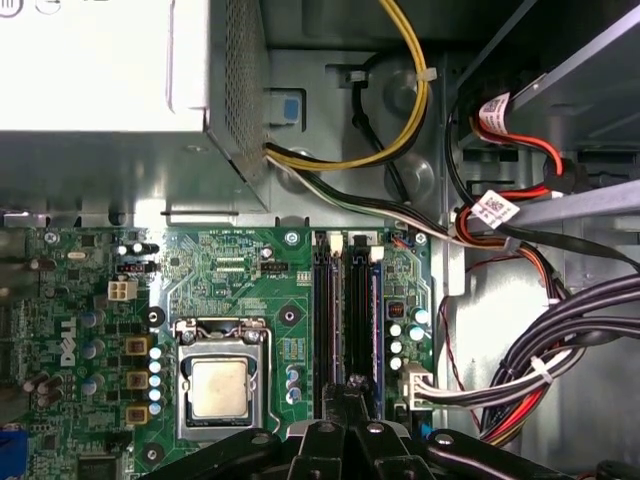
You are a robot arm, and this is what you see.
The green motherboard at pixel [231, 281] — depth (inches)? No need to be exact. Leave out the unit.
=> 9
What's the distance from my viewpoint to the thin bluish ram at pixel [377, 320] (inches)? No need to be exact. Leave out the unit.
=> 8
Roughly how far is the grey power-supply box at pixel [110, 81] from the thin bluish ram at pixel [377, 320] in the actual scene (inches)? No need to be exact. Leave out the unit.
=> 7
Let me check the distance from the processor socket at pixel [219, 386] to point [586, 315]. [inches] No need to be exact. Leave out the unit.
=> 7
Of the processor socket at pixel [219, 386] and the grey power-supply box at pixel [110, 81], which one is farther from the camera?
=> processor socket
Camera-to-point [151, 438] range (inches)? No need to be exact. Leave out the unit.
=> 9
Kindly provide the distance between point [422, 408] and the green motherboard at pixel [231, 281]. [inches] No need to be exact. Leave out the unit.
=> 5
